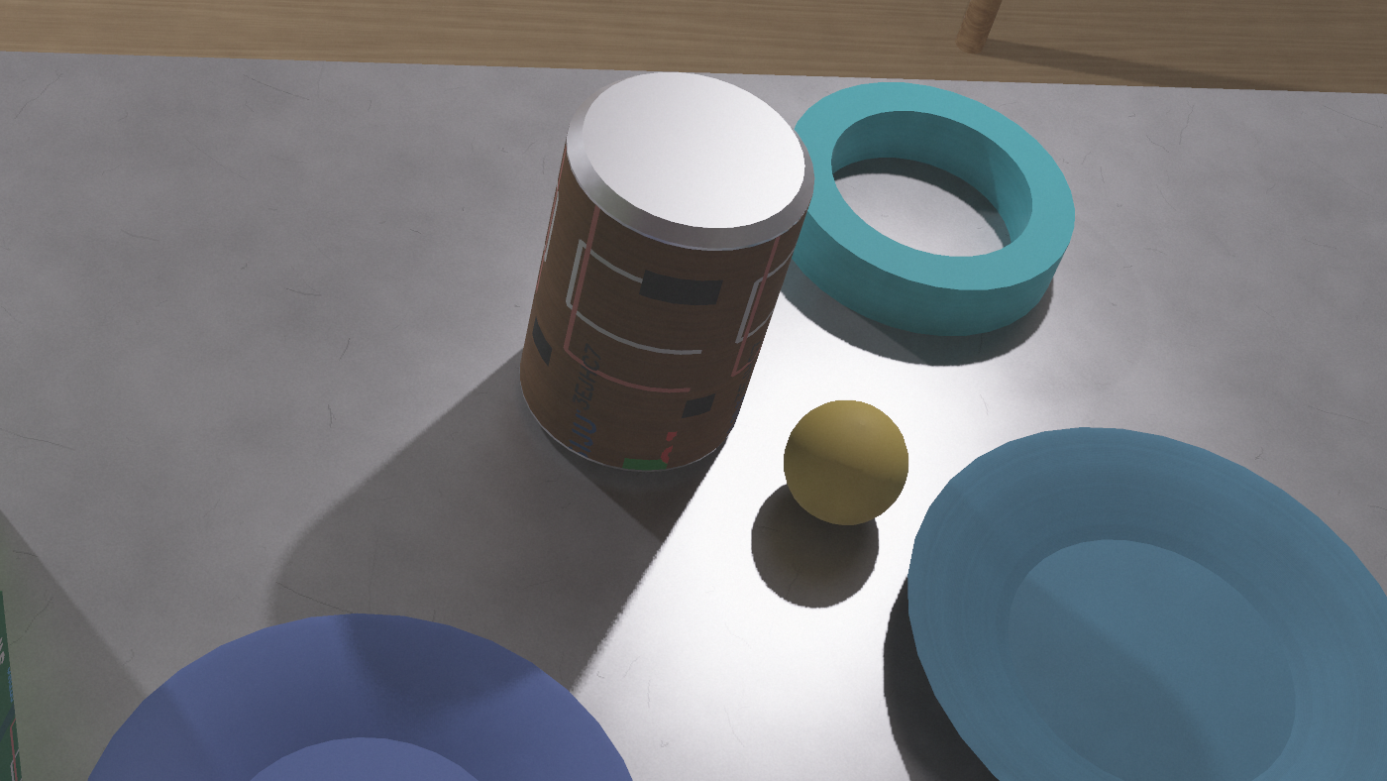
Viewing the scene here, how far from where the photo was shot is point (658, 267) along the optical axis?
56.1 centimetres

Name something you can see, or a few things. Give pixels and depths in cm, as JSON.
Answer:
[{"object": "plate", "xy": [1145, 618], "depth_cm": 63.2}, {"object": "can", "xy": [661, 268], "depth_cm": 56.1}]

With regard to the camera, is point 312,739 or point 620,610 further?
point 620,610

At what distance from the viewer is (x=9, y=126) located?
2.228 ft

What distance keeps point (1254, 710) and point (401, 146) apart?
350mm

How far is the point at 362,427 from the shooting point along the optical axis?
0.624m

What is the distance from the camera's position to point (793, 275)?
27.89 inches

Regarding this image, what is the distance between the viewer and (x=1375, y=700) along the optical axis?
617 mm

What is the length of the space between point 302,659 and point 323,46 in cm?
124.5

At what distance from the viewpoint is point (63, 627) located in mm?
557

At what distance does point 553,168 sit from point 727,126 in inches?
5.84

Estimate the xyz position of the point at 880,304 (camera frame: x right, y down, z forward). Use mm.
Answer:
(66, -30, 696)

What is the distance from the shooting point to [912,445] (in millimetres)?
666

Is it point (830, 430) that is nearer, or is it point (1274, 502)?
point (830, 430)

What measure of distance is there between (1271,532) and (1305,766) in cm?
8.6

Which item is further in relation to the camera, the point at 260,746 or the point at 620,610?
the point at 620,610

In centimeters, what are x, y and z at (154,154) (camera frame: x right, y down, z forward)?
(-18.7, -8.2, 68.4)

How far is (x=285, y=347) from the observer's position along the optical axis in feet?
2.098
